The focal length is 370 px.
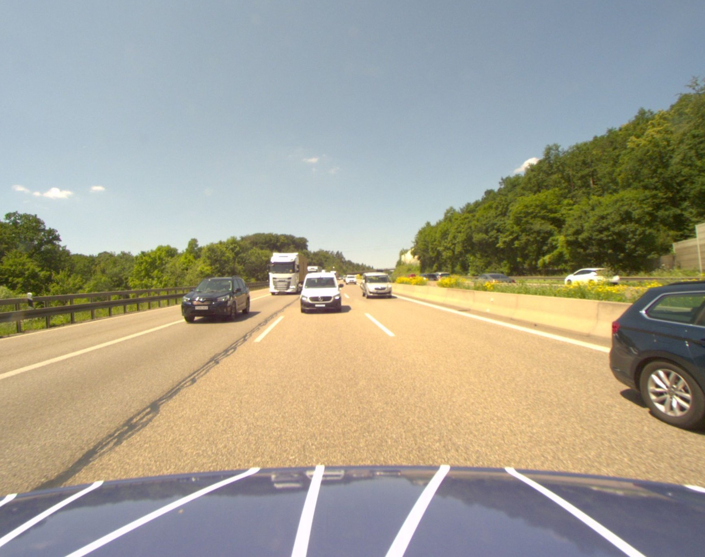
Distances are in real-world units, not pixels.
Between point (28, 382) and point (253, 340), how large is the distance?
16.4 feet

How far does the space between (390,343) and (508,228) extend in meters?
52.5

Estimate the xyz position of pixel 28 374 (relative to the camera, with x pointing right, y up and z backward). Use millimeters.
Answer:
(-6096, -1810, -6393)

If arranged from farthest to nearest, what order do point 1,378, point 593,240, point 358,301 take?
point 593,240 → point 358,301 → point 1,378

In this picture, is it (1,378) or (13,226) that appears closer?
(1,378)

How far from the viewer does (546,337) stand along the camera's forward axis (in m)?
10.0

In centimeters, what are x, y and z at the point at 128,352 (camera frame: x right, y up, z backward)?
(-546, -178, -848)

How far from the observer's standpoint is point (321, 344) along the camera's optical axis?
909 centimetres

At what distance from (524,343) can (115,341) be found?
10.8m

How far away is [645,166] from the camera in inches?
2032

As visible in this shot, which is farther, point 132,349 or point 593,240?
point 593,240

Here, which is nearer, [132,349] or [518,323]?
[132,349]

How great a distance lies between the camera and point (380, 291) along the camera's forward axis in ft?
85.6

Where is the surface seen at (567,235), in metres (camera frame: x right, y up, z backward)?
(23.22, 4.68, -42.81)

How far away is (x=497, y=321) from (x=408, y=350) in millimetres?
6050

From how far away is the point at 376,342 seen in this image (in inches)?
372

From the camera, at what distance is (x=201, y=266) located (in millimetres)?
49299

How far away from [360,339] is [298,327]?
10.6ft

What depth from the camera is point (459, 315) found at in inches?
602

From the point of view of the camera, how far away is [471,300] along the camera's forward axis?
53.3 ft

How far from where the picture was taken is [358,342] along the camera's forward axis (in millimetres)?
9311

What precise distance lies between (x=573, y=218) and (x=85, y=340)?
155 ft

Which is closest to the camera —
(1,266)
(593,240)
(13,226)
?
(593,240)
